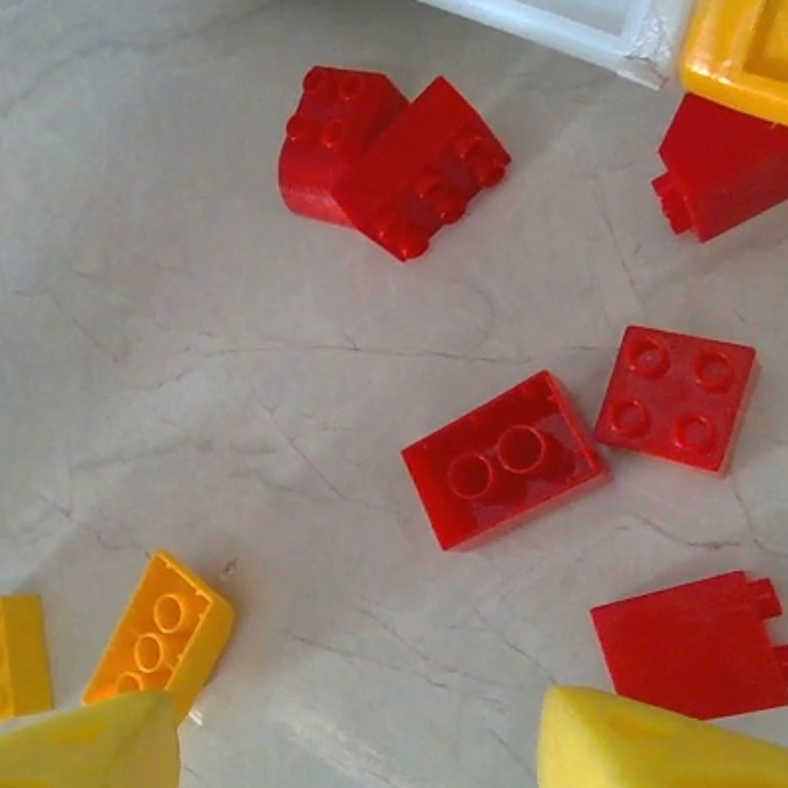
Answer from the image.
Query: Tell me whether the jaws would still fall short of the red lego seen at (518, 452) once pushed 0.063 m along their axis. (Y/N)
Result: Y
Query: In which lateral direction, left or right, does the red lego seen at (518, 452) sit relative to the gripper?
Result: right
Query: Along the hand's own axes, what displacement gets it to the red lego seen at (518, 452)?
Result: right: 0.046 m, down: 0.026 m and forward: 0.121 m
